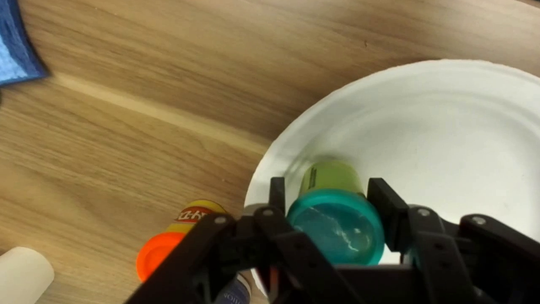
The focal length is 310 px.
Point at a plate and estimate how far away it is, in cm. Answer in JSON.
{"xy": [430, 123], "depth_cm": 18.2}
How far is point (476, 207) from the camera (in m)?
0.20
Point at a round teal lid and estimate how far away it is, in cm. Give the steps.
Position in the image: (332, 213)
Edges: (308, 192), (379, 260)
Apparent size = sqrt((379 - 308)^2 + (260 - 192)^2) = 98 px
Actual size ≈ 4.8 cm
Depth = focal length * actual size / apparent size = 310 * 4.8 / 98 = 15.2 cm
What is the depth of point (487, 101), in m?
0.17
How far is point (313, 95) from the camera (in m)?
0.19
